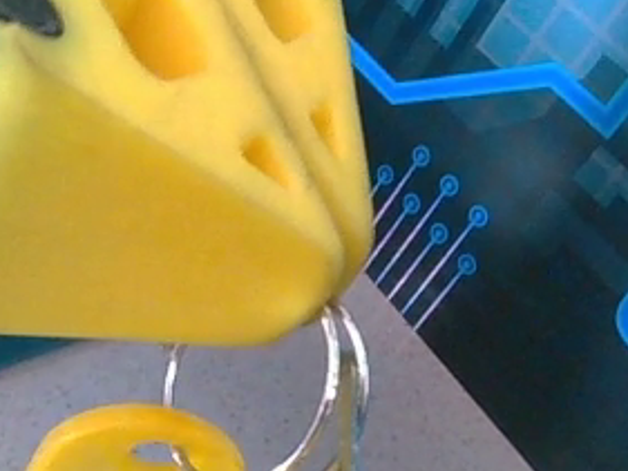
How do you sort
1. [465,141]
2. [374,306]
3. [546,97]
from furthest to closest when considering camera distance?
[374,306], [465,141], [546,97]

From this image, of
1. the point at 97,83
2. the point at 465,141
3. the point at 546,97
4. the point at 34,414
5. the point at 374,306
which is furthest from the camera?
the point at 374,306

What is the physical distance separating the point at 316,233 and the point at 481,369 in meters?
0.679

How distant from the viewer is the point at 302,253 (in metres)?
0.078

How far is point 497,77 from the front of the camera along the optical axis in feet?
2.246

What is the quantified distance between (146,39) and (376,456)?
23.79 inches

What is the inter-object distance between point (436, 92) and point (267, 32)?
25.93 inches

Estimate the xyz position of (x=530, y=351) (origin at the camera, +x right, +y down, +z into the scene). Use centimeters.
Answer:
(17.4, 9.3, 69.9)

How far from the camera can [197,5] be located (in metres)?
0.075

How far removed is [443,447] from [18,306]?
644mm

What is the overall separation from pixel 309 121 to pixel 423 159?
66.9cm

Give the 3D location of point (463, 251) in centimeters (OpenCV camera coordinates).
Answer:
(12.5, 1.3, 72.9)

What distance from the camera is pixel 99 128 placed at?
0.207 feet

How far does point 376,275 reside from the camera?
0.796m

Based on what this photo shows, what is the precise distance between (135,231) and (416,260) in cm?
69.9

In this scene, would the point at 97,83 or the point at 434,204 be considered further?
the point at 434,204

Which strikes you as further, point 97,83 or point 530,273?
point 530,273

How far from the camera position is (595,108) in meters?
0.634

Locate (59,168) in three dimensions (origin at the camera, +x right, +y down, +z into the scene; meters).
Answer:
(-0.019, -0.005, 0.065)

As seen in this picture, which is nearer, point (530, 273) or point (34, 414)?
point (34, 414)

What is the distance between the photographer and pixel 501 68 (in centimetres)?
68.2

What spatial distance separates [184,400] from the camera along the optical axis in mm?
607

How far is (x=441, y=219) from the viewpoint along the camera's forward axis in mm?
740
